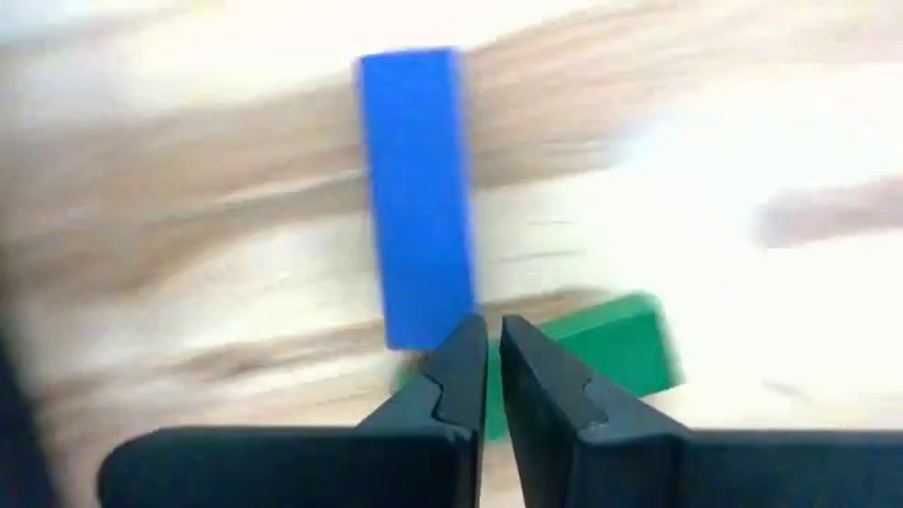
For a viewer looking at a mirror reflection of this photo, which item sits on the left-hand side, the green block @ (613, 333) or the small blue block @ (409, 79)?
the green block
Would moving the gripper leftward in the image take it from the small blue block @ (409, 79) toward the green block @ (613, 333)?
no
